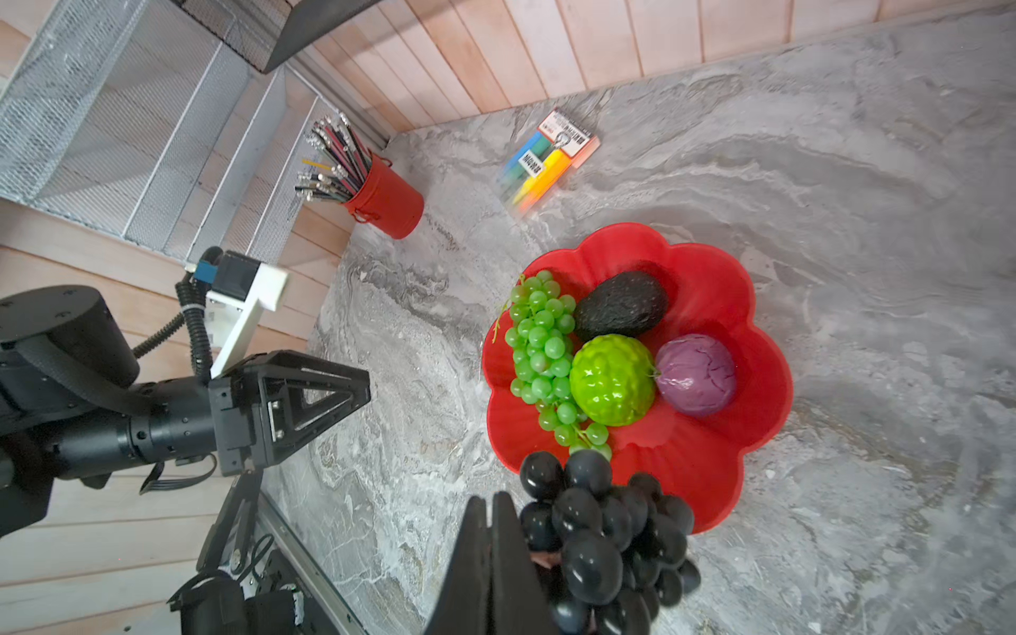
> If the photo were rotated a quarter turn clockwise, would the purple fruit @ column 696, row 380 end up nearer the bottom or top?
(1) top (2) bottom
2
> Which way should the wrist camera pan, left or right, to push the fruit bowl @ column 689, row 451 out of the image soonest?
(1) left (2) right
1
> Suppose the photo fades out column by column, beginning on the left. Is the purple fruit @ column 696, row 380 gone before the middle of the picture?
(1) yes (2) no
2
